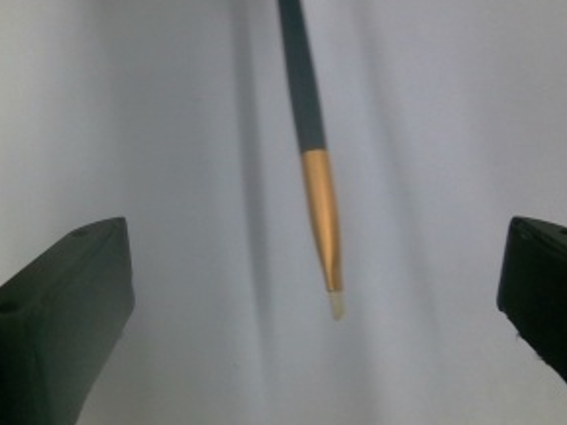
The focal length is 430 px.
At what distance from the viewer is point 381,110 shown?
0.598ft

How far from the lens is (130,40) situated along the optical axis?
17.9 centimetres

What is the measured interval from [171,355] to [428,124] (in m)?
0.15

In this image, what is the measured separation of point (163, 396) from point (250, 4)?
6.68 inches

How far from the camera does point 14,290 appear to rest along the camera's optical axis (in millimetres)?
65

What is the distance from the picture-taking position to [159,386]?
17.7 centimetres

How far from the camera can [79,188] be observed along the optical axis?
0.581 ft

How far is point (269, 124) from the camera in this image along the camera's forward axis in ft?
0.59

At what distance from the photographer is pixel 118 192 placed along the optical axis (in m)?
0.18

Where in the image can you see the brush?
(314, 151)

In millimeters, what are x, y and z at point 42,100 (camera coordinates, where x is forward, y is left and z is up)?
(177, 102, 47)

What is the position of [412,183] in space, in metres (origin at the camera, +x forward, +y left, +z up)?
(0.182, -0.055, 0.013)

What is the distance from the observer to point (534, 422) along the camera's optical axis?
0.18 meters

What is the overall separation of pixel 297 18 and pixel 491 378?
0.17m

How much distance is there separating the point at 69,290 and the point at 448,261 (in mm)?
154
